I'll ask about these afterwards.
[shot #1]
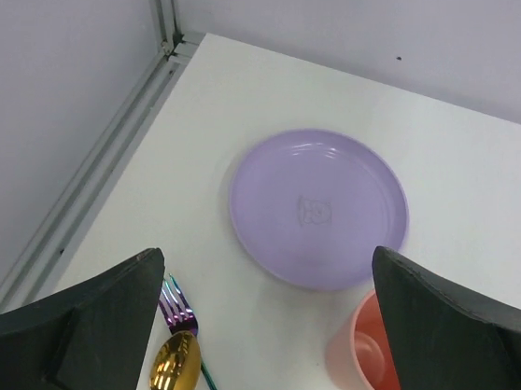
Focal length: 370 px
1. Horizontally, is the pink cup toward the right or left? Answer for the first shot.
right
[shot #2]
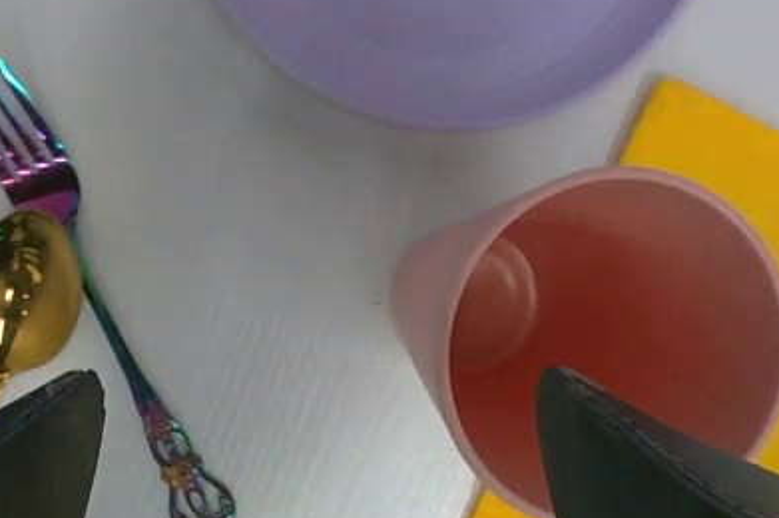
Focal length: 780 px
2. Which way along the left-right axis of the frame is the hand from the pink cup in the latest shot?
left
